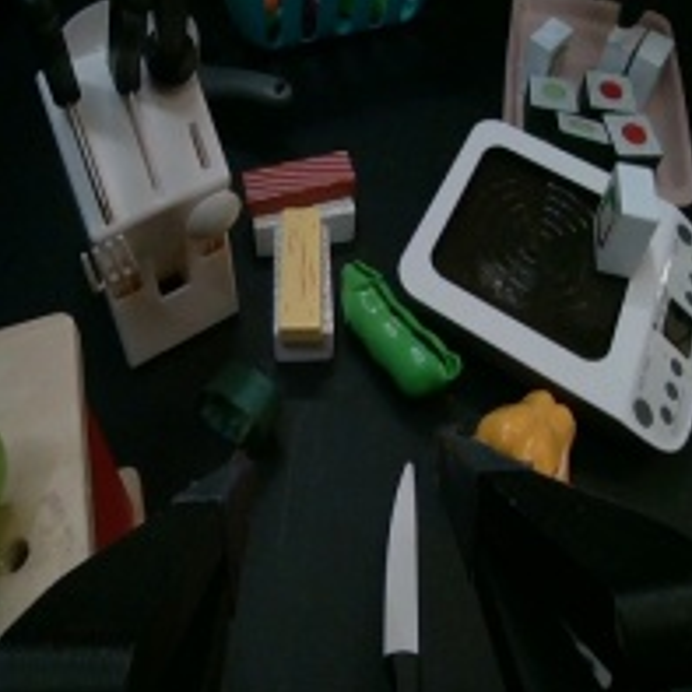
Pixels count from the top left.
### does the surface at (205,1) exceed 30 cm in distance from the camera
Yes.

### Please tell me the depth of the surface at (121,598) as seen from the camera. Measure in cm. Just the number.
7.1

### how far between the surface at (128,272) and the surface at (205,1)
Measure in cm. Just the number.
31.4

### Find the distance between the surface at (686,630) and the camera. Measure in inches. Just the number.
2.5

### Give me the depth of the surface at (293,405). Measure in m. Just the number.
0.340

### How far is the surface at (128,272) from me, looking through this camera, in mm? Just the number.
292

